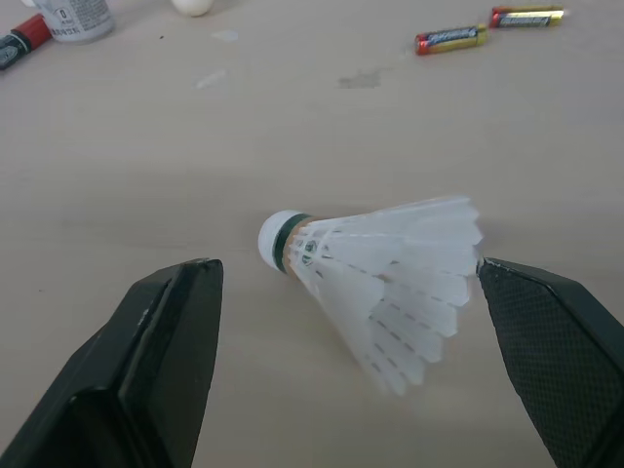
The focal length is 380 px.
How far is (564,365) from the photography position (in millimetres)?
68

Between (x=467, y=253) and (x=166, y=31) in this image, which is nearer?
(x=467, y=253)

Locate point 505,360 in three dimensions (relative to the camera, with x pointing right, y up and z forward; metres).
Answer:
(0.046, -0.030, 0.090)

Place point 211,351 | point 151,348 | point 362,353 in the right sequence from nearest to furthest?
1. point 151,348
2. point 211,351
3. point 362,353

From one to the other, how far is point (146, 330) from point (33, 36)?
1.280ft

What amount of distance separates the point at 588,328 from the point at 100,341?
0.263ft

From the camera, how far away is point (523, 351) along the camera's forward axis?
0.082m

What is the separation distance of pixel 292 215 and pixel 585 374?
11.0 cm

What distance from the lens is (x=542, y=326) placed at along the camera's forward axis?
7.5 cm

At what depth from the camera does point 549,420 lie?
0.236 ft

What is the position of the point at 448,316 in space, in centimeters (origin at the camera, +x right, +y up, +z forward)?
(4.5, -2.7, 12.8)

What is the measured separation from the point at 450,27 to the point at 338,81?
0.339 ft

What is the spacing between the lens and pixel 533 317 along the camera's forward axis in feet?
0.255

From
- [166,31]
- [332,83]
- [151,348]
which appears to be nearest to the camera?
[151,348]

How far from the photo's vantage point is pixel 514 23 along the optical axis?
26.0 cm

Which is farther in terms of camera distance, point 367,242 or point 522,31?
point 522,31

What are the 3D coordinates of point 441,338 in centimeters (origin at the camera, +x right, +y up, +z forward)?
(4.3, -3.5, 12.7)

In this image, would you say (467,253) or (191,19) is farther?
(191,19)

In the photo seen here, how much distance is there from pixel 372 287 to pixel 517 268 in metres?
0.048

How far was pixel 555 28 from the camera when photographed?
0.848 ft

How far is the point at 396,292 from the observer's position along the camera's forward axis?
127 millimetres

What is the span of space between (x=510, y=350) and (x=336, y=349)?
0.201ft

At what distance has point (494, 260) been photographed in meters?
0.098
